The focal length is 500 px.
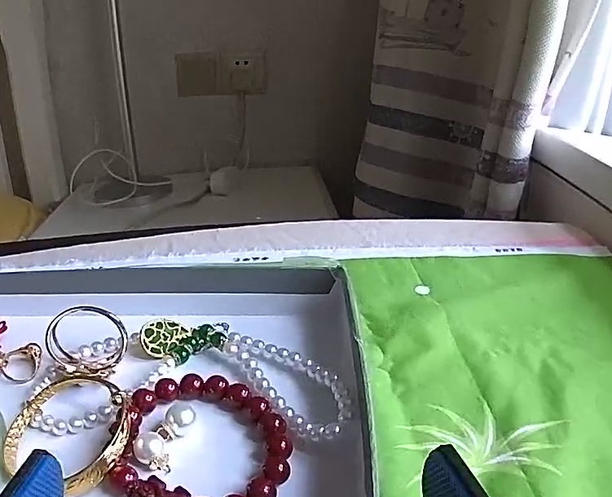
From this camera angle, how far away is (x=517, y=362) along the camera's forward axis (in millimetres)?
251

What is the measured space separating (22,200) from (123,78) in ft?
1.075

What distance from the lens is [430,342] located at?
0.866ft

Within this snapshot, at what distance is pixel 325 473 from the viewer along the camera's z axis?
181mm

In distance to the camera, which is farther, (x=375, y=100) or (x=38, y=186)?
(x=38, y=186)

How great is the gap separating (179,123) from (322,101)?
290mm

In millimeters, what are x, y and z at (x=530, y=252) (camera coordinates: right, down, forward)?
(180, -1, 373)

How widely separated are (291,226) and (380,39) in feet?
1.490

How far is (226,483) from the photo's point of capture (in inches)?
6.92

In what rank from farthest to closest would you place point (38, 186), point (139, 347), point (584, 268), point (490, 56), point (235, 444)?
point (38, 186) > point (490, 56) > point (584, 268) > point (139, 347) > point (235, 444)

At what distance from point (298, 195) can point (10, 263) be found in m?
0.588

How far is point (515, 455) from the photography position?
19.0 centimetres

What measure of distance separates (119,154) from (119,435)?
88.0 cm

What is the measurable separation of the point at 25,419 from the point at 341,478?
14.2cm

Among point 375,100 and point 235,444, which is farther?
point 375,100

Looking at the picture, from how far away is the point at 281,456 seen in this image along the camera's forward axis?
0.182 metres

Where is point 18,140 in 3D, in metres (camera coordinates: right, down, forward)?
(-0.590, -0.248, 0.915)

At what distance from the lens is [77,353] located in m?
0.239

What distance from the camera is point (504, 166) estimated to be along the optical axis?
0.488 meters

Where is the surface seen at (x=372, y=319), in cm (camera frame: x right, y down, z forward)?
(3.9, 4.0, 28.6)

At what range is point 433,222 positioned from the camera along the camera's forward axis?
0.422 metres

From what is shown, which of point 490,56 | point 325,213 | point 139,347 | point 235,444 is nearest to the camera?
point 235,444

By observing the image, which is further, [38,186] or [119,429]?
[38,186]
